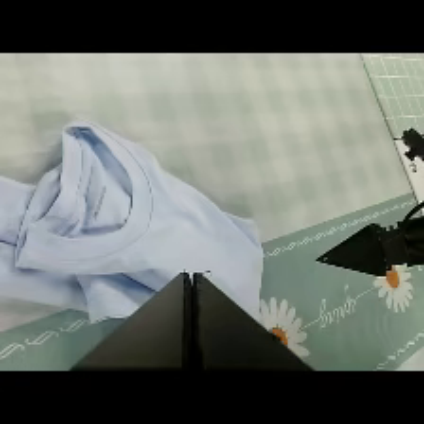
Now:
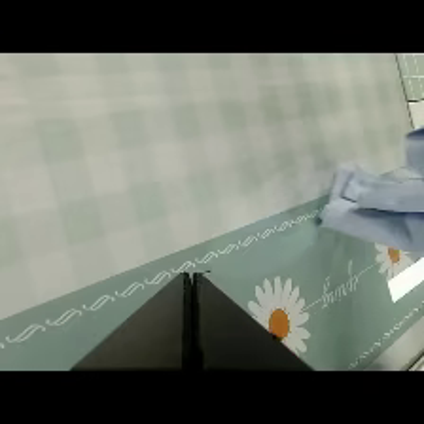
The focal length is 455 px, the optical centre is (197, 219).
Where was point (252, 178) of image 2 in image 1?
[244, 209]
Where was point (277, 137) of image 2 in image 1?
[266, 173]
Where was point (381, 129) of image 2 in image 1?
[369, 164]
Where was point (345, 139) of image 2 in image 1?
[333, 173]
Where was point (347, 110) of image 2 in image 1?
[333, 148]
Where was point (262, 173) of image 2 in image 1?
[253, 204]
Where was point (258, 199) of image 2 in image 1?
[250, 227]
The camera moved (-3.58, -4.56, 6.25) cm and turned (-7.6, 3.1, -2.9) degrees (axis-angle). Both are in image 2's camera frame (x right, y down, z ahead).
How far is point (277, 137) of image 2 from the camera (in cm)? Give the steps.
Same point in image 1: (266, 173)
Lens distortion: small
Without the rotation = (266, 173) rotated by (7.6, -3.1, 2.9) degrees = (246, 114)
Shift in x = 246 - 277 = -31 px
Pixels from centre = 246 - 197 = 49 px
Depth = (focal length * move right - pixels from centre * move ahead) / shift = (455 * (-3.58) - 49 * 6.25) / (-31) = (-1628.9 - 306.25) / (-31) = -1935.15 / (-31) = 62.4 cm
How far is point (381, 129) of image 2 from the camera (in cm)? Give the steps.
Same point in image 1: (369, 164)
Lens distortion: small
Without the rotation = (369, 164) rotated by (7.6, -3.1, 2.9) degrees = (349, 111)
Shift in x = 349 - 381 = -32 px
Pixels from centre = 349 - 197 = 152 px
Depth = (focal length * move right - pixels from centre * move ahead) / shift = (455 * (-3.58) - 152 * 6.25) / (-32) = (-1628.9 - 950) / (-32) = -2578.9 / (-32) = 80.6 cm
